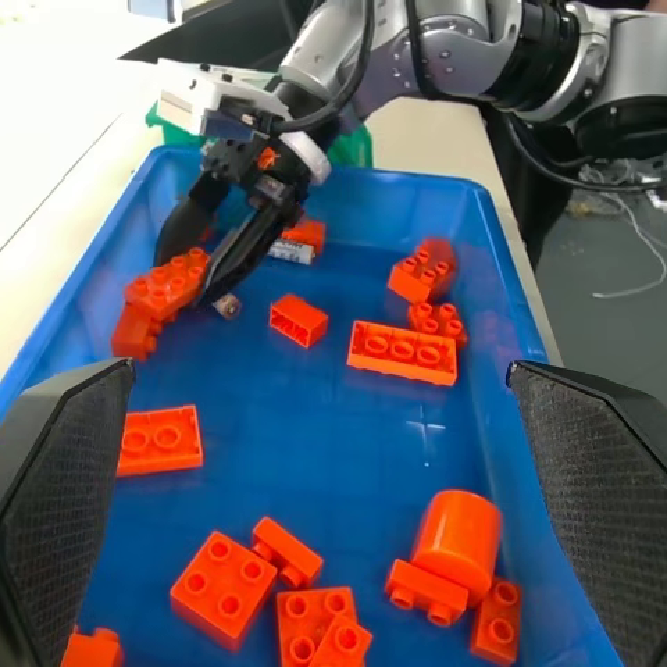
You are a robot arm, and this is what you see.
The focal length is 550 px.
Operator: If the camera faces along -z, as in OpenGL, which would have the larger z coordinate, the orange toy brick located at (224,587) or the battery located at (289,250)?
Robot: The orange toy brick.
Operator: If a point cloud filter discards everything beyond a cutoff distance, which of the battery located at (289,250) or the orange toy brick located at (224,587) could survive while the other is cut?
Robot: The orange toy brick.
